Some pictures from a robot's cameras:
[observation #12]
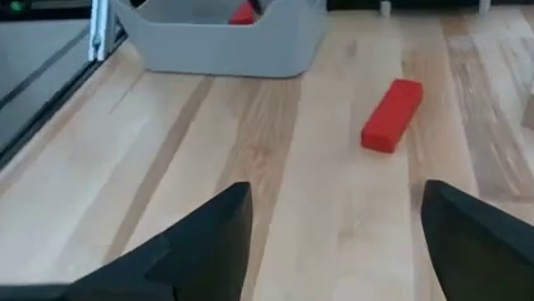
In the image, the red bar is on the right.
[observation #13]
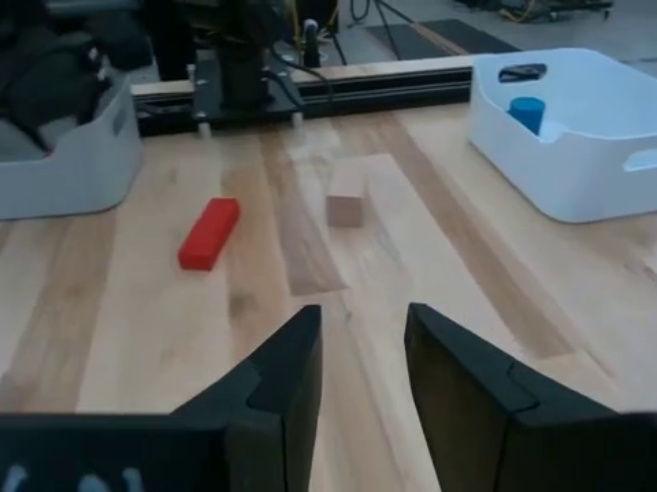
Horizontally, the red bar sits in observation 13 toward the left.
